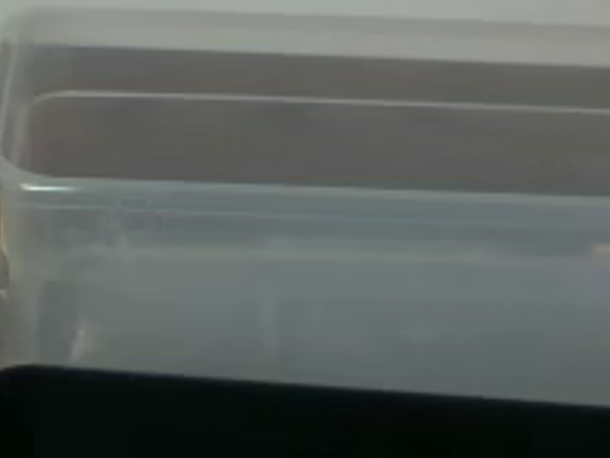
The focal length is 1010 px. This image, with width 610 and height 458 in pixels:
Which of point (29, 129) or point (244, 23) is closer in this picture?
point (29, 129)

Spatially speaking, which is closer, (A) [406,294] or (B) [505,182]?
(A) [406,294]

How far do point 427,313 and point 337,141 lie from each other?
0.387 feet

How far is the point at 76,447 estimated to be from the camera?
0.301 m

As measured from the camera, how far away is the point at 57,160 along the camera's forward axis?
14.58 inches

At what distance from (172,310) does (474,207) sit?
8.9cm

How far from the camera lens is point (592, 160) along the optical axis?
1.447 ft

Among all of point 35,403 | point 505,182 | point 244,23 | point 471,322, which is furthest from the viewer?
point 505,182

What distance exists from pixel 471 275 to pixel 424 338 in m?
0.025

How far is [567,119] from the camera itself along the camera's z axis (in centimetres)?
43.0

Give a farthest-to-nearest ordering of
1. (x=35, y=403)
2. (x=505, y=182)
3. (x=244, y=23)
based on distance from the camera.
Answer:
(x=505, y=182)
(x=244, y=23)
(x=35, y=403)

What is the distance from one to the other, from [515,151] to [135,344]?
0.197 meters

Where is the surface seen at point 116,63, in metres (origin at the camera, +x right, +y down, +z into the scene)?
(-0.071, -0.062, 0.373)

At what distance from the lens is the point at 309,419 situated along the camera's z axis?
0.304m

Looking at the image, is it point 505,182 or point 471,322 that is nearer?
point 471,322

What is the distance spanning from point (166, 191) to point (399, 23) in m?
0.366

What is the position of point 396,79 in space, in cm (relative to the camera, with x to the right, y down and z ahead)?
(3.4, -5.9, 41.0)

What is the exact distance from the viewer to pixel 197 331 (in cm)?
30.6

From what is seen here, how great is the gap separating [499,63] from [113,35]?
0.150 m

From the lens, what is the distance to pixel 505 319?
1.061 feet

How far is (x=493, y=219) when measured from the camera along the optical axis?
0.962 ft

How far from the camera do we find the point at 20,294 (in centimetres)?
29.1

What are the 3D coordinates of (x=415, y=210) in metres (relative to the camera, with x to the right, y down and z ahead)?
(0.028, -0.005, 0.286)
